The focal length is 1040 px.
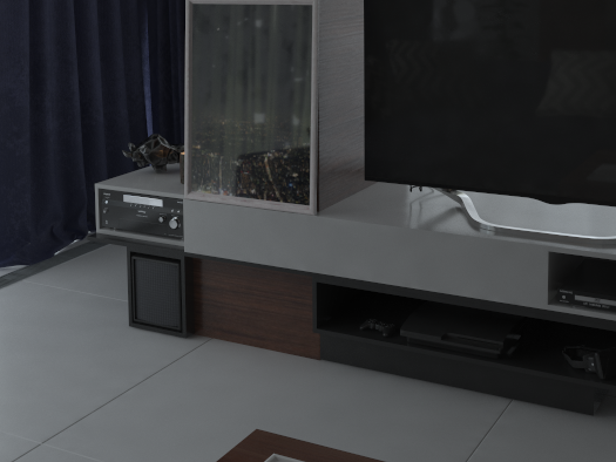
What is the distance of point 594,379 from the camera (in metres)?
3.11

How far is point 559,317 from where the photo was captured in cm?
310

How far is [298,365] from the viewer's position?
139 inches

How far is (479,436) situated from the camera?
3055mm

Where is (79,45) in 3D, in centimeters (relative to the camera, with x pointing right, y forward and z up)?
(-108, 479, 87)

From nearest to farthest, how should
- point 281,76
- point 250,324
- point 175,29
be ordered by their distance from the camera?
point 281,76
point 250,324
point 175,29

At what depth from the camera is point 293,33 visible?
3.30m

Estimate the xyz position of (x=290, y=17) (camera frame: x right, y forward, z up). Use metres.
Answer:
(-0.05, 3.29, 0.69)

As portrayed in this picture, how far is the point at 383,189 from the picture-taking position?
374 centimetres

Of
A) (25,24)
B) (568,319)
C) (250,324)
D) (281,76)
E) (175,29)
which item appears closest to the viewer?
(568,319)

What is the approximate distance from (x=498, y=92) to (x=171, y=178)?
132 centimetres

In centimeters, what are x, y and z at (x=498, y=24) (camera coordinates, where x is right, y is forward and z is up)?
(58, 316, 63)

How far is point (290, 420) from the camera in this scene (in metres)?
3.13

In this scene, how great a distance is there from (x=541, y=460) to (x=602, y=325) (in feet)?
1.35

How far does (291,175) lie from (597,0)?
1.09 m

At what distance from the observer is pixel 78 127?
15.6ft

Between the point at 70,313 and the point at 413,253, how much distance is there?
4.70 feet

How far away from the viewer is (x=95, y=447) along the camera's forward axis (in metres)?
2.95

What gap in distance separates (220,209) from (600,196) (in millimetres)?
1214

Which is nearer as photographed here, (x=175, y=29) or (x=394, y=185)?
(x=394, y=185)

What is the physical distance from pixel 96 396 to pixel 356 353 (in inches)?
33.2

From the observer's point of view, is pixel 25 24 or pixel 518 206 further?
pixel 25 24

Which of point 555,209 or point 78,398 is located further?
point 555,209
